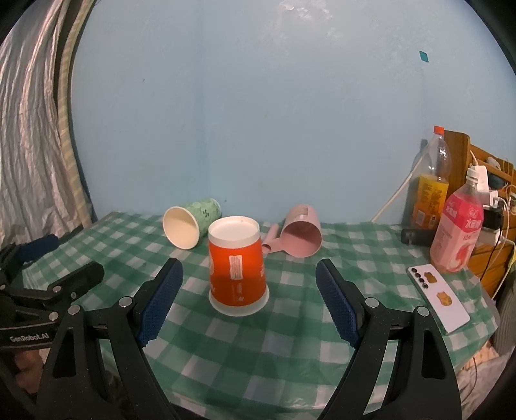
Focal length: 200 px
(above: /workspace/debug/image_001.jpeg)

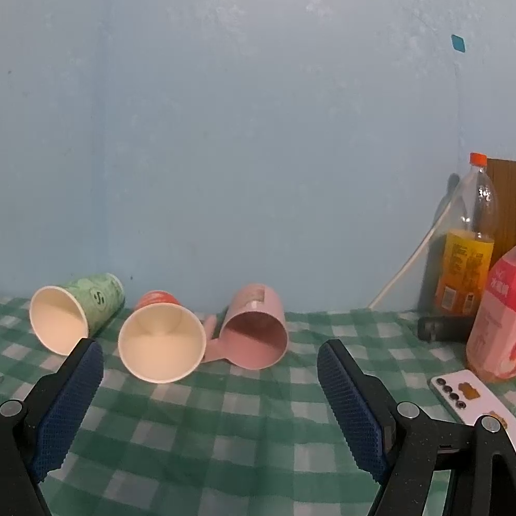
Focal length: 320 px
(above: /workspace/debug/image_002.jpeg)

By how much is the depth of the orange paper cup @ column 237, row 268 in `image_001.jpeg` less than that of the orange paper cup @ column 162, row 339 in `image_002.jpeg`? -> 137 millimetres
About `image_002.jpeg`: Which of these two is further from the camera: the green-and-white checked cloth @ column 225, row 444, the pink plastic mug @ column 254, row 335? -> The pink plastic mug
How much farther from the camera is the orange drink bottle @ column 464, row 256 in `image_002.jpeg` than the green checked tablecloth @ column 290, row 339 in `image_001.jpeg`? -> 168 millimetres
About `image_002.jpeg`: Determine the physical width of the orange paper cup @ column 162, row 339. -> 89 millimetres
